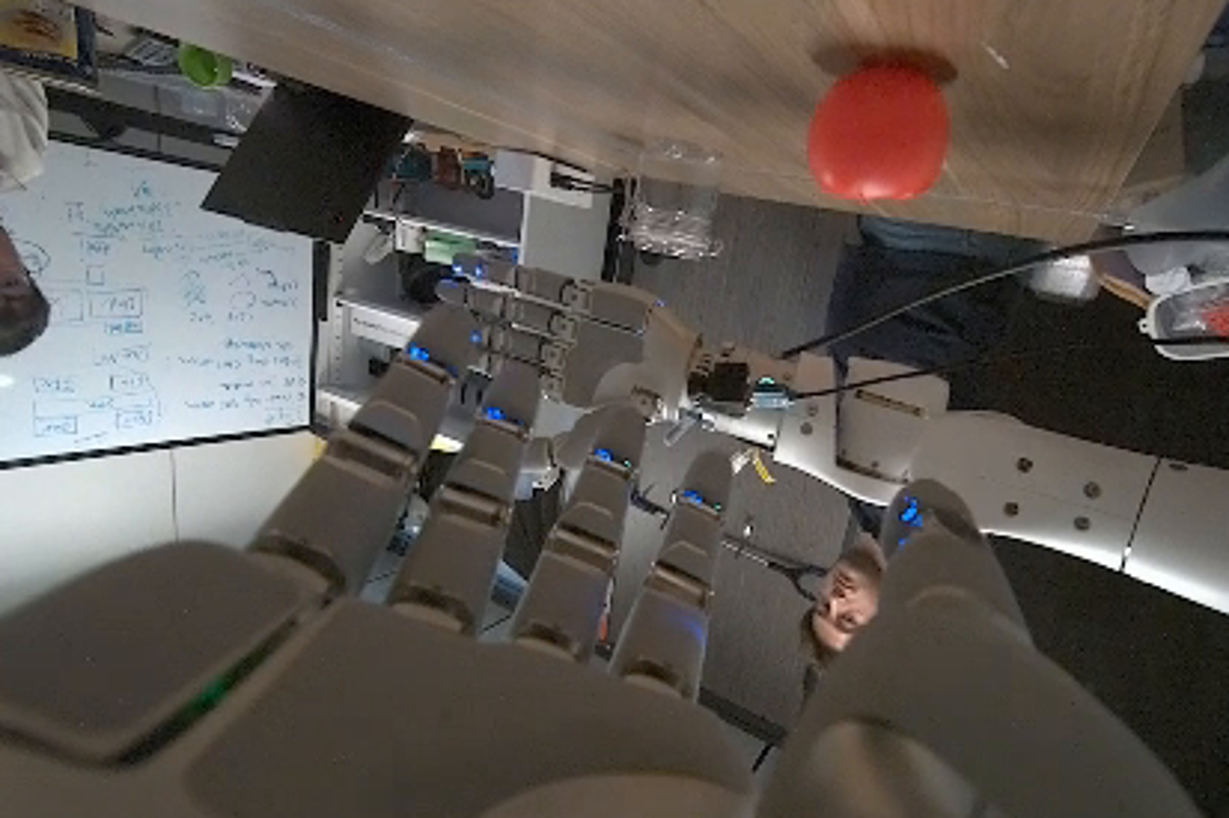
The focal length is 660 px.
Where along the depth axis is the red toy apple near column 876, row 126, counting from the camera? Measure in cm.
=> The distance between the lens and the red toy apple near column 876, row 126 is 28.2 centimeters.
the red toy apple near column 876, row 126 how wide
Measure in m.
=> To fit around the red toy apple near column 876, row 126, the fingers should spread 0.061 meters.
